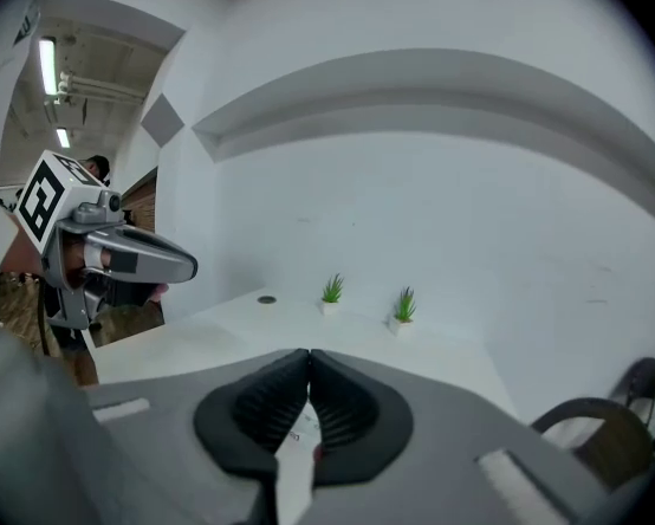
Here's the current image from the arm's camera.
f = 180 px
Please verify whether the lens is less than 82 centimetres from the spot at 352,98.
yes
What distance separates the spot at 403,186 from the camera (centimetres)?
Depth: 46.9 centimetres.
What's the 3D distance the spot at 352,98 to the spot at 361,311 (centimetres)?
Around 70.7 centimetres.
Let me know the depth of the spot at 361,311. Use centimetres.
56.9 centimetres.
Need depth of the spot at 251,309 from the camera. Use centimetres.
53.0 centimetres from the camera.
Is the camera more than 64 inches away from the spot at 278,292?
no
